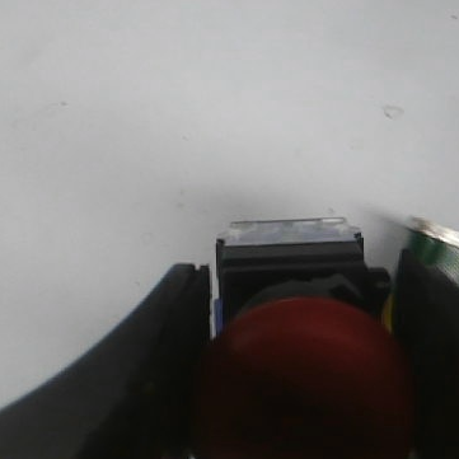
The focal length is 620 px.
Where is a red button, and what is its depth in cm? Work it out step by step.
Pixel: (303, 394)
Endpoints: (195, 396), (411, 396)
Span in the image = 411 - 195 = 216 px
Actual span ~ 3.6 cm
Distance from the camera = focal length * actual span / span in the image = 620 * 3.6 / 216 = 10.3 cm
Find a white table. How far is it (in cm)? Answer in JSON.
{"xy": [150, 76], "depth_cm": 28.9}
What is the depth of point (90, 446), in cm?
6.3
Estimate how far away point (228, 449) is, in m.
0.102
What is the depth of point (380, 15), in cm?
30.0
